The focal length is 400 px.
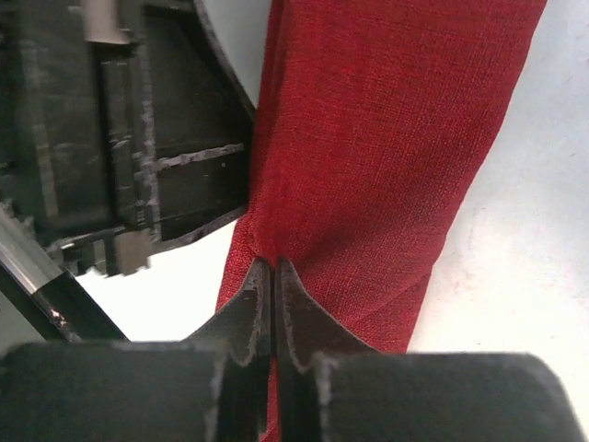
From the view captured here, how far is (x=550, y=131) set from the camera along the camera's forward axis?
14.8 cm

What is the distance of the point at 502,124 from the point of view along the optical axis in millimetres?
150

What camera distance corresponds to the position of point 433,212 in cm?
15.1

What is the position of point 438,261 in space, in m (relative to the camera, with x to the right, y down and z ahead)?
(0.061, 0.018, 0.172)

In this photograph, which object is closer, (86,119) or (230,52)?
(86,119)

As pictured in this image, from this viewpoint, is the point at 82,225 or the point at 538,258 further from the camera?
the point at 538,258

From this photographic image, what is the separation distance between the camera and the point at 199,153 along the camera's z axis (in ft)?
0.400

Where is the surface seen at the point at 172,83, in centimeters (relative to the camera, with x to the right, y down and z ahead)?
(-3.4, -3.8, 10.9)

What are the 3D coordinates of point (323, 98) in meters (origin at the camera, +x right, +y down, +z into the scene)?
(0.010, -0.042, 0.136)

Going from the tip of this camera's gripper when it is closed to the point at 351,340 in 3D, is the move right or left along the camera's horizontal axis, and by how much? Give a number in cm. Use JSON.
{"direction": "right", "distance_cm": 1.9}

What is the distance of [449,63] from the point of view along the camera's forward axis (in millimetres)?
133

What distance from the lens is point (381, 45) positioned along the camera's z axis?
0.432 ft

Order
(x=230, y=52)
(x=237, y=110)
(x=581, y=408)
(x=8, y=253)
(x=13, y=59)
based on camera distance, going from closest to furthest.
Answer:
(x=13, y=59) < (x=237, y=110) < (x=230, y=52) < (x=581, y=408) < (x=8, y=253)

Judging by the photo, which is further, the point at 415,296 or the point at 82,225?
the point at 415,296

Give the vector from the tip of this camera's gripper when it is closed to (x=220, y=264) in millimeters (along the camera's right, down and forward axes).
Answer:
(-28, 4, 43)

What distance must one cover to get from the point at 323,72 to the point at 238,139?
0.036 meters

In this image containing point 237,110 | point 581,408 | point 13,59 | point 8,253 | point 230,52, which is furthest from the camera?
point 8,253

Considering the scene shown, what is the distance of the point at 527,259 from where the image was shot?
16.5 centimetres

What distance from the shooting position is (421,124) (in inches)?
5.52

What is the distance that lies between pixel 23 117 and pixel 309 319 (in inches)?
2.73

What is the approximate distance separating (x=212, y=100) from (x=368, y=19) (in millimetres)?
58

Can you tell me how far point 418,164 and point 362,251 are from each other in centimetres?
3.8

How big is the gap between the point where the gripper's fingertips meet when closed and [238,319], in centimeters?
6.2

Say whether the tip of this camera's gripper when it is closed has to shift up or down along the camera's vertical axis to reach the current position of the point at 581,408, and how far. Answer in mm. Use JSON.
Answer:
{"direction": "down", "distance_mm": 67}

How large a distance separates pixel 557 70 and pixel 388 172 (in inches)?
2.65

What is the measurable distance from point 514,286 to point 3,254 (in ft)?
0.858

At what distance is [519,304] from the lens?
172mm
